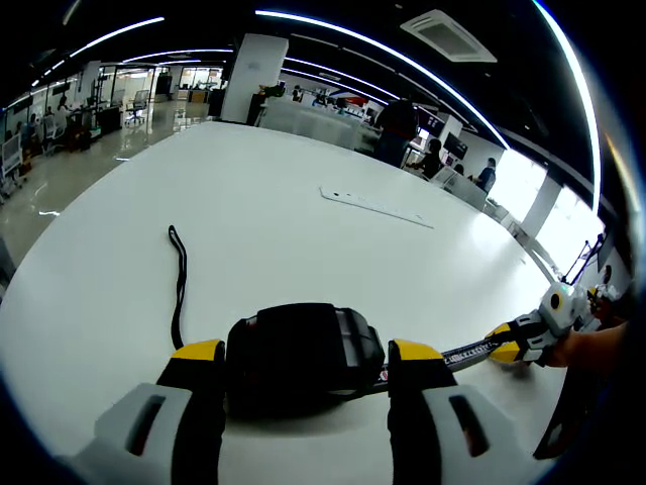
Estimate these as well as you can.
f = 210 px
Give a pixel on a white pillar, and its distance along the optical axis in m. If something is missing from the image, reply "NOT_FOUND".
(250, 76), 3.443 meters
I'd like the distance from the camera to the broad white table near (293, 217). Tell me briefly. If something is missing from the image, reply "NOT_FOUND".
0.303 meters from the camera.
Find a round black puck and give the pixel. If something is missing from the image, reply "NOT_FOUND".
NOT_FOUND
